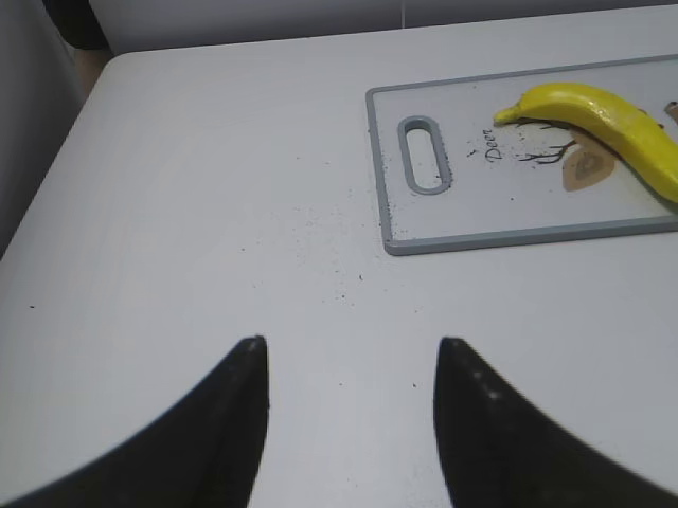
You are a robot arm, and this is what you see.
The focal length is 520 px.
Estimate how far from the lens the plastic banana at (604, 118) is. -> About 45.5 centimetres
Estimate how far from the lens the cutting board at (509, 236) is. -> About 41.6 centimetres
Estimate how far from the lens the spot at (226, 251) is. -> About 44.1 centimetres
Estimate how far from the lens the spot at (314, 464) is. -> About 32.3 centimetres
Estimate how far from the lens the spot at (92, 130) is. -> About 56.9 centimetres
Estimate how far from the lens the spot at (541, 441) is. -> About 7.8 centimetres
Where along the depth axis is the spot at (216, 446), counting from the camera? -> About 9.8 centimetres
Estimate the camera's range to the spot at (478, 310). -> About 38.2 centimetres
